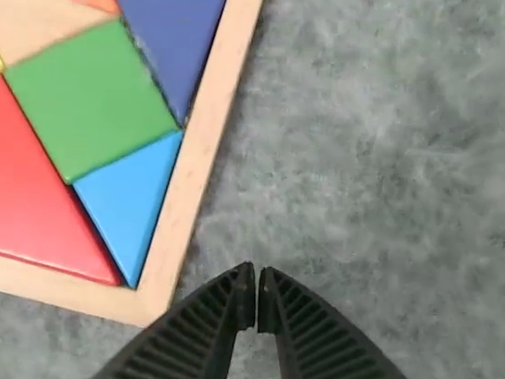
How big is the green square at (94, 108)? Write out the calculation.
Real size ≈ 3.7 cm
Edges: (60, 42), (120, 157)
Apparent size = √((120 − 60)² + (157 − 42)²) = 130 px
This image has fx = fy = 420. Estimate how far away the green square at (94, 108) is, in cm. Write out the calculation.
Distance = focal length × real size / apparent size = 420 × 3.7 / 130 = 12.0 cm
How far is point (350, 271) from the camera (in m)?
0.143
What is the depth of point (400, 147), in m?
0.144
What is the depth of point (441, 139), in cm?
14.6
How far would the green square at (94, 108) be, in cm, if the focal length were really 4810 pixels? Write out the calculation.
Distance = focal length × real size / apparent size = 4810 × 3.7 / 130 = 136.9 cm
